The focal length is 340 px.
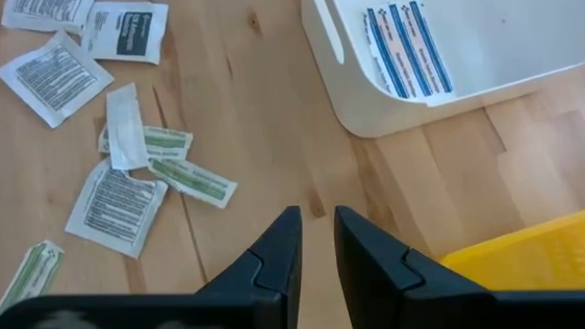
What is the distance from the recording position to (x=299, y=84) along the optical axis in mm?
249

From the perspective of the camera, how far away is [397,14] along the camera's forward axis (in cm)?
26.5

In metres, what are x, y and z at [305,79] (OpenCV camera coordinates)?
(0.010, -0.062, 0.250)

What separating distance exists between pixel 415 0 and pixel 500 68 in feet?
0.277

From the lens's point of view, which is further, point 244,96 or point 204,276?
point 244,96

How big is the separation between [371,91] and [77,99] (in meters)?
0.196

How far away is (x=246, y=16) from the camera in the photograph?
259mm

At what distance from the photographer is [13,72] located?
0.230m

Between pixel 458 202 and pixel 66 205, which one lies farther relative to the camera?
pixel 458 202

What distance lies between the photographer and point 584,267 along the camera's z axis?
22.9 cm

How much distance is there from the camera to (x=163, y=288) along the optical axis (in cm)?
20.7

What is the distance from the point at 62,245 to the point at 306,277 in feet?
0.502

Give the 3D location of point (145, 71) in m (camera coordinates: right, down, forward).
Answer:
(-0.105, -0.066, 0.241)

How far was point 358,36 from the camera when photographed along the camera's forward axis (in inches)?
10.13

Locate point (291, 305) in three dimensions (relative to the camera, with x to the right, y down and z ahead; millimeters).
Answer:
(0, 28, 67)

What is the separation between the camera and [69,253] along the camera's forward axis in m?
0.207

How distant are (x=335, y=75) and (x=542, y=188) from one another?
17.5 centimetres

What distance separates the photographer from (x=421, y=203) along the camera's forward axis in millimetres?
234

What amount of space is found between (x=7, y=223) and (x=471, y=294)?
26.1 cm
